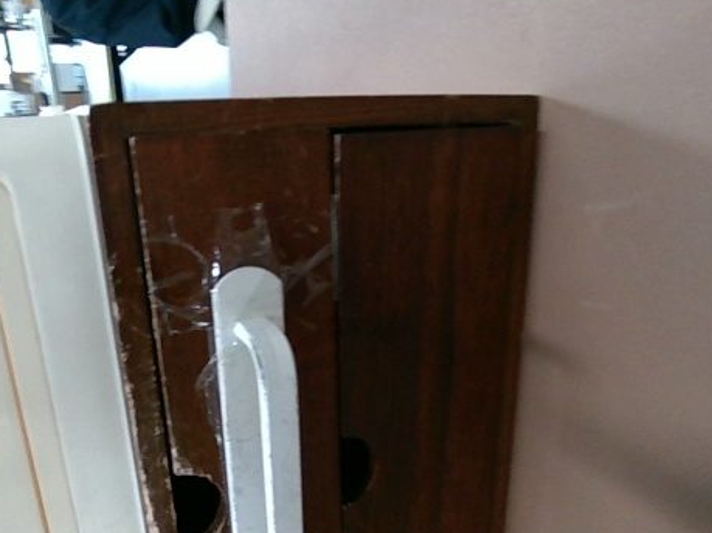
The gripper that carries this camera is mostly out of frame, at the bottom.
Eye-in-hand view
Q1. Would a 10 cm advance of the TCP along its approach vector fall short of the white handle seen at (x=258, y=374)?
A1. no

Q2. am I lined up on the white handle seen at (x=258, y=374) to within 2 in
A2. yes

